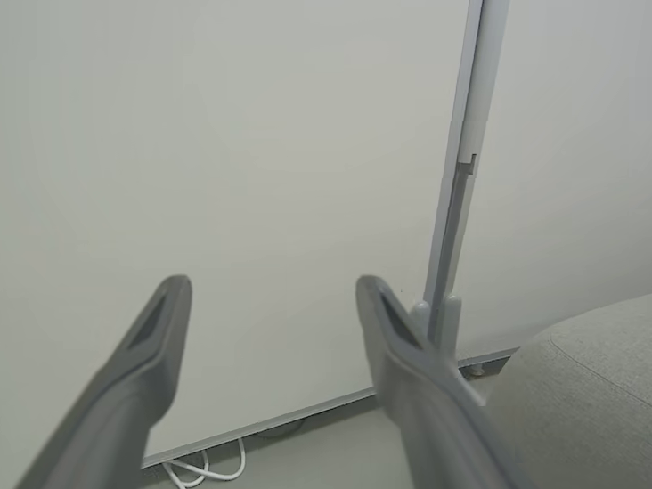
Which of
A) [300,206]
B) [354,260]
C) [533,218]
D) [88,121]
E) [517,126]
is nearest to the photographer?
[88,121]

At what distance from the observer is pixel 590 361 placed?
0.50 meters

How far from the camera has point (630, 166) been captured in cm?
97.7

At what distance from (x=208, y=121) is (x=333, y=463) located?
1.967ft

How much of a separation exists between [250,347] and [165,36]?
439 mm

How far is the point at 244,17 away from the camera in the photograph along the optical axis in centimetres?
50.4

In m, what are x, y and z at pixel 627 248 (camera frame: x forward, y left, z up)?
(1.092, -0.720, -0.009)

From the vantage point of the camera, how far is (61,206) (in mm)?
469

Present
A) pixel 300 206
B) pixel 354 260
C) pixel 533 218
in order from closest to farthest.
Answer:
pixel 300 206 < pixel 354 260 < pixel 533 218

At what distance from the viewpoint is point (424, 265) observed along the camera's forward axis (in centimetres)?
78.8

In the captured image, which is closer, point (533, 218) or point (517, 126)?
point (517, 126)

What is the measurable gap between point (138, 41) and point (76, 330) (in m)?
0.35

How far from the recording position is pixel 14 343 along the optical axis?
1.603 ft

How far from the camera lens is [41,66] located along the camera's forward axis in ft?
1.38

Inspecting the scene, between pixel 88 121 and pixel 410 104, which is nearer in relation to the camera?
pixel 88 121

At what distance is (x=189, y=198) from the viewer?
21.26 inches

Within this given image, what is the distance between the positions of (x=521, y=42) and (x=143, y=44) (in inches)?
22.68

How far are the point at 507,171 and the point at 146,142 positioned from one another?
614mm

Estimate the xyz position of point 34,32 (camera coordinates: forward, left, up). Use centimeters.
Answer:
(40.8, 28.9, 21.2)

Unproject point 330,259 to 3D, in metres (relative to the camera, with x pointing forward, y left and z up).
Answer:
(0.681, -0.008, -0.023)

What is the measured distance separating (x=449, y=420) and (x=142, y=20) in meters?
0.52

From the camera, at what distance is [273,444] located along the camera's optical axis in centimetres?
78.1
